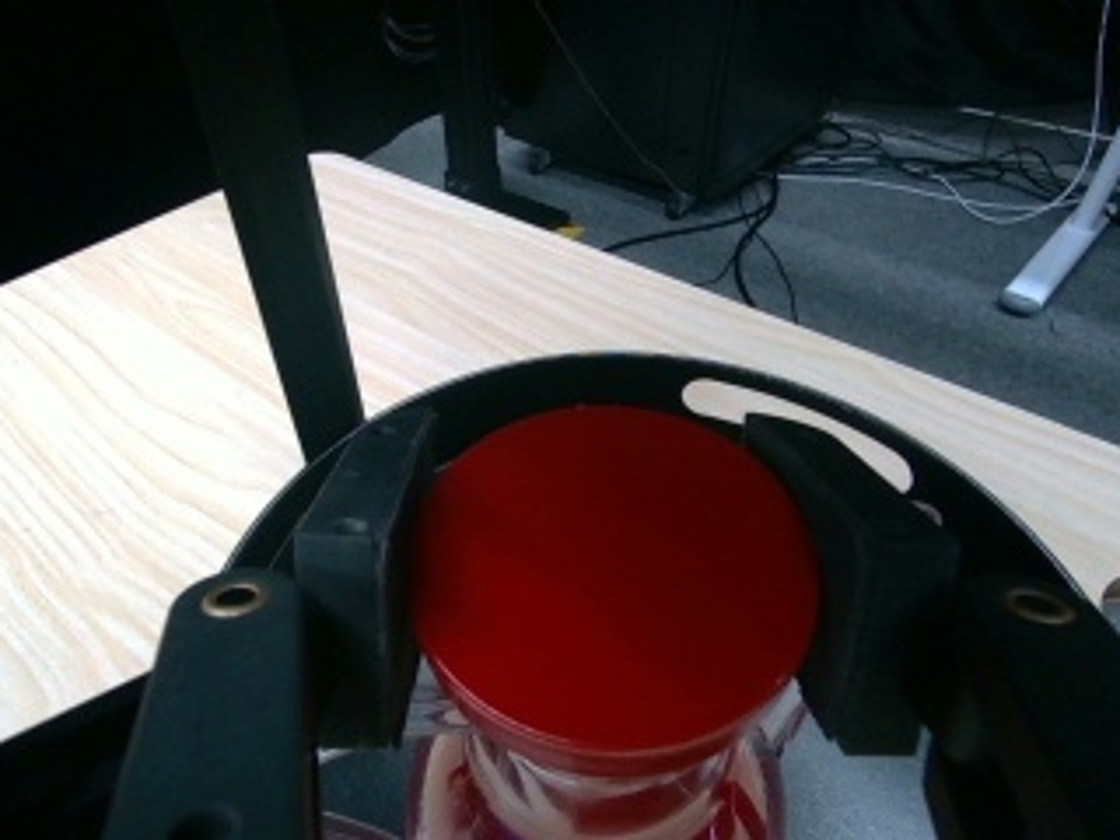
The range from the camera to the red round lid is 7.7 cm.
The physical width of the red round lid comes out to 4.1 cm.
